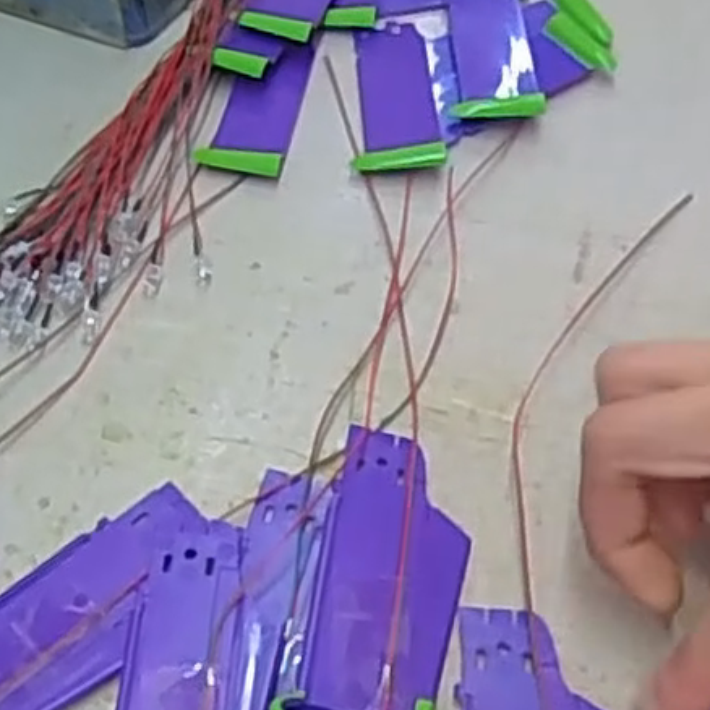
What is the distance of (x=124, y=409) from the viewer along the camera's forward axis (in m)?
0.31

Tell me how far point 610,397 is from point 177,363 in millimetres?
126

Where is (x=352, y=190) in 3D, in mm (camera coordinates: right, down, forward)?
(-2, -56, 361)

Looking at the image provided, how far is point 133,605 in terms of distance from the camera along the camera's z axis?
0.877ft

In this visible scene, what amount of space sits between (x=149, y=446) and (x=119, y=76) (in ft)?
0.54

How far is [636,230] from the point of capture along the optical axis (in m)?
0.36

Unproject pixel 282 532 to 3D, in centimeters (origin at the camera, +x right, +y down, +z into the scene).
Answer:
(-2.0, 4.9, 28.8)

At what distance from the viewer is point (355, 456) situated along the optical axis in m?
0.30

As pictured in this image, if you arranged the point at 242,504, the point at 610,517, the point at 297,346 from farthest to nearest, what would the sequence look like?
the point at 297,346 → the point at 242,504 → the point at 610,517

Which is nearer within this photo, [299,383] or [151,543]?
[151,543]

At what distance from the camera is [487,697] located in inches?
10.53

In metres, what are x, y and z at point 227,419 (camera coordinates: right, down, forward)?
(-0.038, 0.019, 0.309)

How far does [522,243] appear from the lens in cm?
35.4

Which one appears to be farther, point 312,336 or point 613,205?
point 613,205

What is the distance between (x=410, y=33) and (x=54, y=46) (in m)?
0.14

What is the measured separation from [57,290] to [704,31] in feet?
0.85

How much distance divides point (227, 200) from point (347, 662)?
0.16 meters

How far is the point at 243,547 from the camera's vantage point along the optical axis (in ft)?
0.93

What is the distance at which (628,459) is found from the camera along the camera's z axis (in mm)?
254

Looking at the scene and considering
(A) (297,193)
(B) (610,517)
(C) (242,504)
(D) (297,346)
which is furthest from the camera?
(A) (297,193)

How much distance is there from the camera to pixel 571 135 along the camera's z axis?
0.38 m

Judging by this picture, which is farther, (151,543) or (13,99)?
(13,99)

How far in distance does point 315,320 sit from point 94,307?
0.228 ft
